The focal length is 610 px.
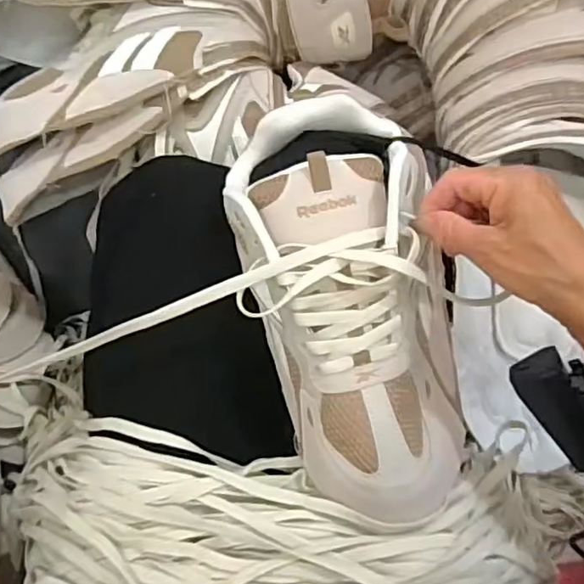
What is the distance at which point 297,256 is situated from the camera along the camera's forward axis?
36.9cm

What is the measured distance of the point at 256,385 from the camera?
1.600 ft

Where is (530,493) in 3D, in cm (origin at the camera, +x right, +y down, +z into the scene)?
(25.5, 21.4, 66.1)

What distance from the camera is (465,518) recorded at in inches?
14.88

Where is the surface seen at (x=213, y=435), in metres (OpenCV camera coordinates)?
(-0.062, 0.113, 0.489)

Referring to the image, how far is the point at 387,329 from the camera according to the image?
1.249 feet

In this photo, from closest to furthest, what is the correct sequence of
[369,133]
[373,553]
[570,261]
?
[570,261], [373,553], [369,133]

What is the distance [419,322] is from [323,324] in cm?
7.1

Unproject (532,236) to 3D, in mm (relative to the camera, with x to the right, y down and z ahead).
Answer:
(125, -29, 317)

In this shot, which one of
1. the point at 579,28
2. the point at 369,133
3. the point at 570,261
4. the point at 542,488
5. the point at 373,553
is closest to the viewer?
the point at 570,261

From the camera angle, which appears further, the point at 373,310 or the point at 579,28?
the point at 579,28

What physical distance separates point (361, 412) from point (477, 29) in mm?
323

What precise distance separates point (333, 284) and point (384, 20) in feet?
0.856

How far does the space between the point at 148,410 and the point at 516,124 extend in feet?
1.169

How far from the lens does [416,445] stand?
37.0cm

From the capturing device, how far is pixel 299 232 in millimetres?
376

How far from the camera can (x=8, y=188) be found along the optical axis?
0.503 m

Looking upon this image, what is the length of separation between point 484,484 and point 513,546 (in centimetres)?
4.0

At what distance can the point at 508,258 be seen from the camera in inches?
12.75

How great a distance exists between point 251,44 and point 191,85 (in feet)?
0.205

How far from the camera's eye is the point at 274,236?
14.83 inches

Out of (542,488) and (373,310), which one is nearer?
(373,310)

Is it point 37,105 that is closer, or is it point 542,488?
point 37,105
